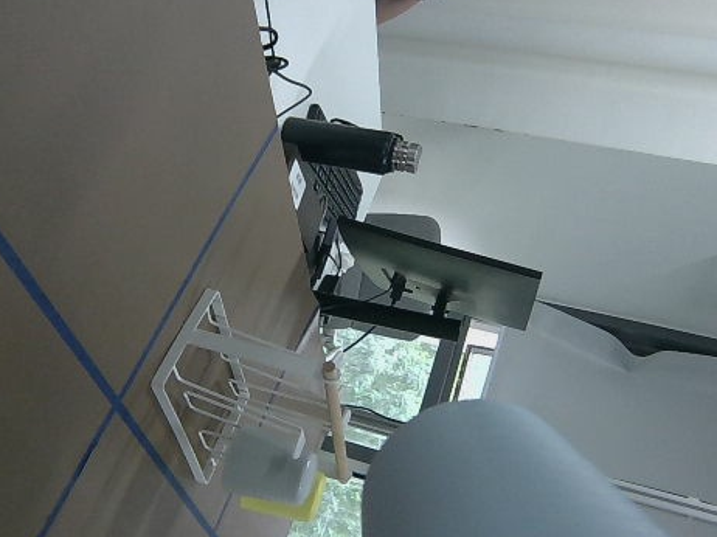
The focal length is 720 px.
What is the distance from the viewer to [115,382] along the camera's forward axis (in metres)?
0.65

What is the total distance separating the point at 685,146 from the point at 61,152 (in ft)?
7.26

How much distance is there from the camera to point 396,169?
1.17m

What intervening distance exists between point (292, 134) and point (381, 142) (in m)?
0.15

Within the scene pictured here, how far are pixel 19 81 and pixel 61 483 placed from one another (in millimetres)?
334

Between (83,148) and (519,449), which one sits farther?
(83,148)

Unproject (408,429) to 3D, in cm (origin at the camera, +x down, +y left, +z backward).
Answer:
(5.1, -1.6, -23.2)

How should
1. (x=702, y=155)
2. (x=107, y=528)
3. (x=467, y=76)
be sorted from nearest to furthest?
1. (x=107, y=528)
2. (x=702, y=155)
3. (x=467, y=76)

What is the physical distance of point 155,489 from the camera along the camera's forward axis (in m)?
0.77

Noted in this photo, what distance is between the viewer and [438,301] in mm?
1328

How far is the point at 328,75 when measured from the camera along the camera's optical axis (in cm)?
133.0

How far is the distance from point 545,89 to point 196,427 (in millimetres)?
2030

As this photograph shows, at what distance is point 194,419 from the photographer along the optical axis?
82.7 centimetres

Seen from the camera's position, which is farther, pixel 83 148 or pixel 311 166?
pixel 311 166

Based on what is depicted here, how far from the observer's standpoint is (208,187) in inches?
29.15

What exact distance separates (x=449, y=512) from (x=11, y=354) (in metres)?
0.41

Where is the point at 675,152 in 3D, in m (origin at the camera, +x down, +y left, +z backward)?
(-0.363, -0.992, -2.303)

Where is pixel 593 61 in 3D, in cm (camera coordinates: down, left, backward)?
(-71.5, -80.8, -251.7)

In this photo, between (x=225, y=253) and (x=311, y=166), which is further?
(x=311, y=166)

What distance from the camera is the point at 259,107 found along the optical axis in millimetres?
822

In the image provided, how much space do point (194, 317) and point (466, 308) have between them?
70.9 cm

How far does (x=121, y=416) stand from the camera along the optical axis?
0.67m

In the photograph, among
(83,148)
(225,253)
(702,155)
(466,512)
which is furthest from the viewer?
(702,155)
